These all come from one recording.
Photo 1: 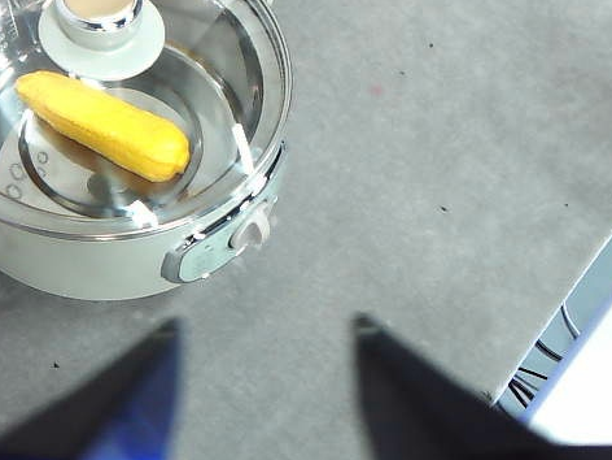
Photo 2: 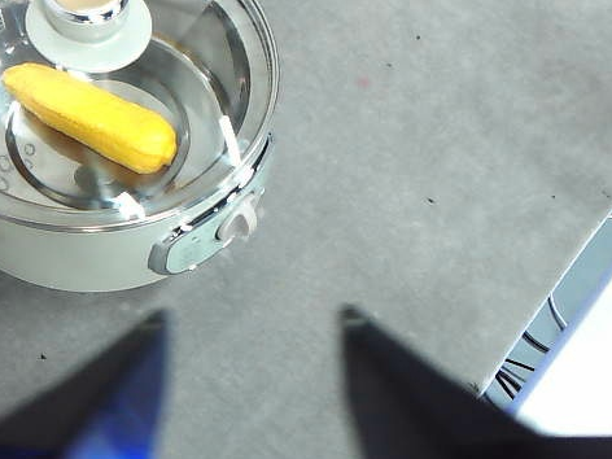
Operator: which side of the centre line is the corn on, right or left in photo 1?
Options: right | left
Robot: left
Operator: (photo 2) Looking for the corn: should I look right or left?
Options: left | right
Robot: left
